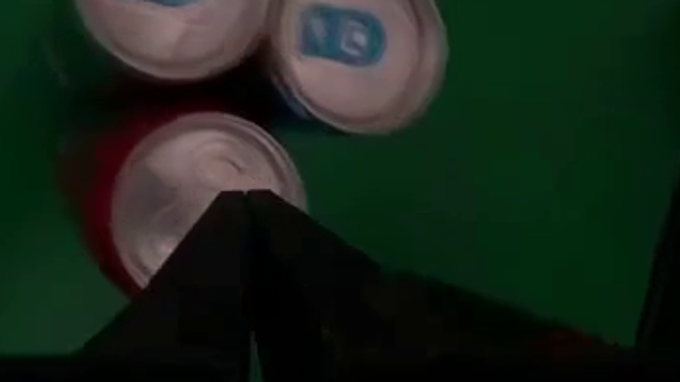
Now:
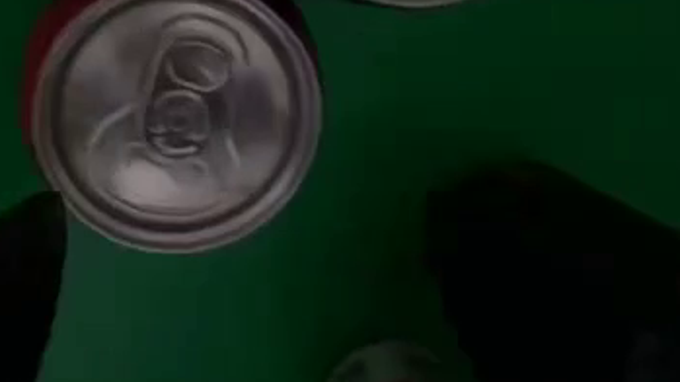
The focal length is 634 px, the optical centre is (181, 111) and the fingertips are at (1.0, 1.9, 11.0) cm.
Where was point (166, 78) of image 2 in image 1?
[199, 182]
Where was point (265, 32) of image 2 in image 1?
[269, 148]
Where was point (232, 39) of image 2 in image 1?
[242, 157]
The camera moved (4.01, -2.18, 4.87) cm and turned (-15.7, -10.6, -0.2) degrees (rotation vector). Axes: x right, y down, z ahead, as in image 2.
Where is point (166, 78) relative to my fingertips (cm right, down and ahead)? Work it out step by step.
Same point in image 1: (199, 182)
Lens distortion: small
With the camera's turn undone = (199, 182) rotated by (15.7, 10.6, 0.2) degrees = (320, 6)
Parallax in x = 320 − 166 = 154 px
Pixels from centre = 320 − 181 = 139 px
Depth = (focal length × move right − pixels from centre × move ahead) ÷ parallax = (634 × 4.01 − 139 × 4.87) ÷ 154 = (2542.34 − 676.93) ÷ 154 = 1865.41 ÷ 154 = 12.1 cm
Right of the camera = (x − centre x) × depth ÷ focal length = (166 − 181) × 12.1 ÷ 634 = -0.3 cm
Down from the camera = (y − centre y) × depth ÷ focal length = (78 − 111) × 12.1 ÷ 634 = -0.6 cm
From the fingertips = (right, down, depth) − fingertips = (-0.3, -0.6, 12.1) − (1.0, 1.9, 11.0) = (-1.3, -2.5, 1.1) cm
If I closed now, would that point be between the fingertips? no
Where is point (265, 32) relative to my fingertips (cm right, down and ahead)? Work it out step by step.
Same point in image 1: (269, 148)
Lens distortion: small
With the camera's turn undone = (269, 148) rotated by (15.7, 10.6, 0.2) degrees = (398, -30)
Parallax in x = 398 − 265 = 133 px
Pixels from centre = 398 − 181 = 217 px
Depth = (focal length × move right − pixels from centre × move ahead) ÷ parallax = (634 × 4.01 − 217 × 4.87) ÷ 133 = (2542.34 − 1056.79) ÷ 133 = 1485.55 ÷ 133 = 11.2 cm
Right of the camera = (x − centre x) × depth ÷ focal length = (265 − 181) × 11.2 ÷ 634 = 1.5 cm
Down from the camera = (y − centre y) × depth ÷ focal length = (32 − 111) × 11.2 ÷ 634 = -1.4 cm
From the fingertips = (right, down, depth) − fingertips = (1.5, -1.4, 11.2) − (1.0, 1.9, 11.0) = (0.5, -3.3, 0.2) cm
If I closed now, would that point be between the fingertips? no
